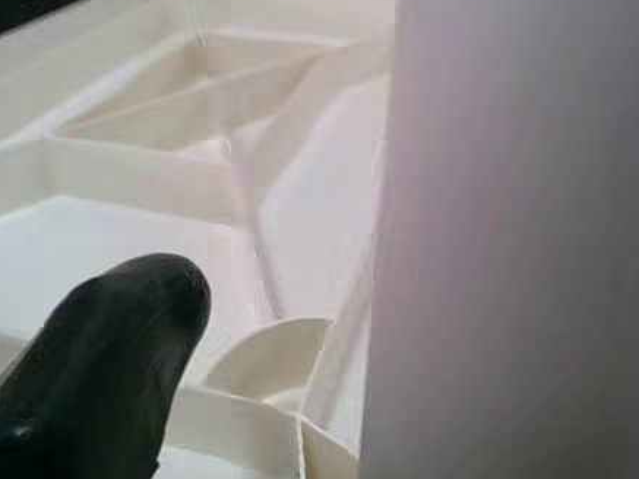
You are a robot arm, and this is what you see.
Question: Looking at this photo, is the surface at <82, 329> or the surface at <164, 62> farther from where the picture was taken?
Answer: The surface at <164, 62> is further.

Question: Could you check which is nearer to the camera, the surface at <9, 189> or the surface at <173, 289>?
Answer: The surface at <173, 289> sits closer.

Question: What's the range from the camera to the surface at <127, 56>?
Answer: Roughly 15.5 in.

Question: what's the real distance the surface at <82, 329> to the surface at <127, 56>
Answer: Around 14.4 in.

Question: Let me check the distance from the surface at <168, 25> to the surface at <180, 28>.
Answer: 0.4 in

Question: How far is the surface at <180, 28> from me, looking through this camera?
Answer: Estimated at 18.1 in.

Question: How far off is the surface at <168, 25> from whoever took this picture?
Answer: About 17.8 in from the camera.

